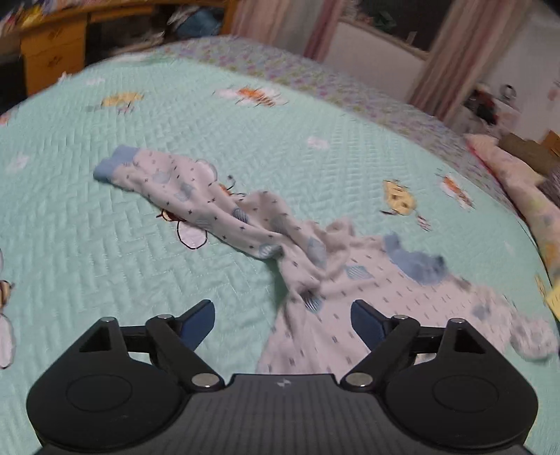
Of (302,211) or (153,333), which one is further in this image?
(302,211)

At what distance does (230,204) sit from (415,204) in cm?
35.6

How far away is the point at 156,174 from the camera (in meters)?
0.285

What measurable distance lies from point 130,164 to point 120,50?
1.796 m

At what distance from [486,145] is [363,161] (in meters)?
1.218

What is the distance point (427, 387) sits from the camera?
5.0 cm

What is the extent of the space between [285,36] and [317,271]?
2255mm

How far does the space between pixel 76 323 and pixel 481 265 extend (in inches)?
24.39

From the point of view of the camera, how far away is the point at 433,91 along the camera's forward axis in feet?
5.774

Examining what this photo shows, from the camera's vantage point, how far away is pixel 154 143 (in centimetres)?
34.1

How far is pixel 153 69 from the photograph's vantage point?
55.1 centimetres

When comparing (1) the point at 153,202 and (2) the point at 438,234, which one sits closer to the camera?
(1) the point at 153,202

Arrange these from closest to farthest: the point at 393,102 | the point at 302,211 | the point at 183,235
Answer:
the point at 183,235
the point at 302,211
the point at 393,102

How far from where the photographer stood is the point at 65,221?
0.216 m

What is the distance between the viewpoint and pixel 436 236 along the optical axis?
40.7 centimetres

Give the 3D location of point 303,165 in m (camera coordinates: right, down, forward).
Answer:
(0.033, -0.123, 0.411)

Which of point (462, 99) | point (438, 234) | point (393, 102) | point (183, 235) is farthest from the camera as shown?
point (462, 99)

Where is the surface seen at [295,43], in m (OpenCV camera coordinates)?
(0.107, -1.655, 1.735)

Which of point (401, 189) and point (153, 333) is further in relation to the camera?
point (401, 189)

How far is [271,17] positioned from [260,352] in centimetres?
233.3

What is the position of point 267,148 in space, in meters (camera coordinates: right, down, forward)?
(-0.026, -0.155, 0.416)

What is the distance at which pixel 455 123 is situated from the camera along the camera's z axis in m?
1.774

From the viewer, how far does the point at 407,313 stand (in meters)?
0.272
